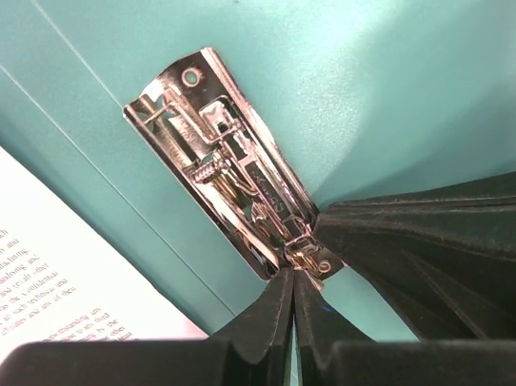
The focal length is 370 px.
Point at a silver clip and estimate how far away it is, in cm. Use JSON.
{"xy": [193, 116], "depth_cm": 12.5}
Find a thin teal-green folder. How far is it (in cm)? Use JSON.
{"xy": [382, 97], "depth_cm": 13.0}
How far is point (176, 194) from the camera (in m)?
0.136
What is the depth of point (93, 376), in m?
0.031
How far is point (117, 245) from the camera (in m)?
0.142
